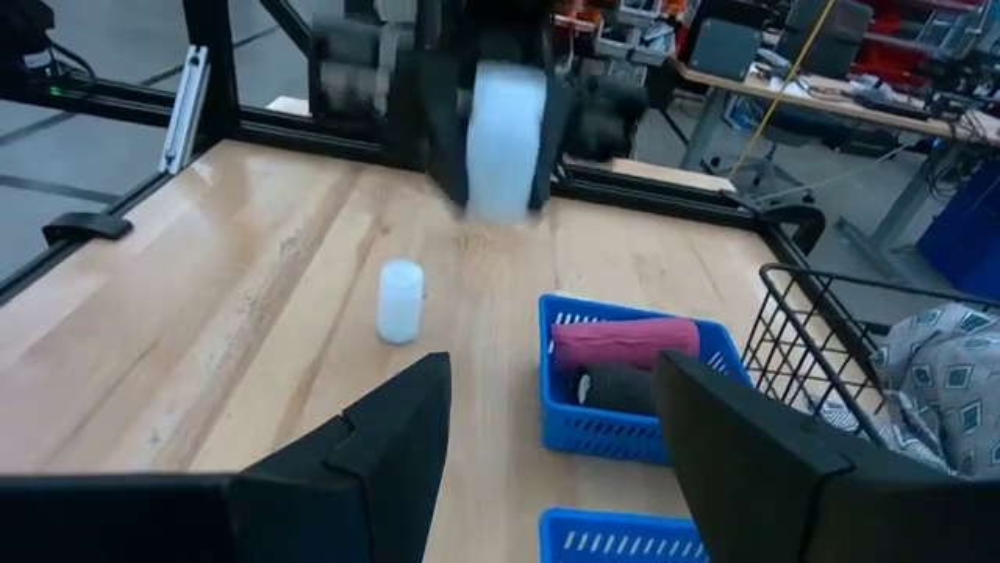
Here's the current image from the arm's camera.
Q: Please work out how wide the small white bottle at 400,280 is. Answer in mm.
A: Something like 32 millimetres.
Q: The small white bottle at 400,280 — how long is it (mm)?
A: 68 millimetres, roughly.
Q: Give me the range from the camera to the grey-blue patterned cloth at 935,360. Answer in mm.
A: Maybe 345 millimetres.
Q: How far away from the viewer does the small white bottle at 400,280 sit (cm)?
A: Maybe 38.6 centimetres.
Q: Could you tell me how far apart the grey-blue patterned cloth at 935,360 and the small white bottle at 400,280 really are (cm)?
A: Looks like 38.4 centimetres.
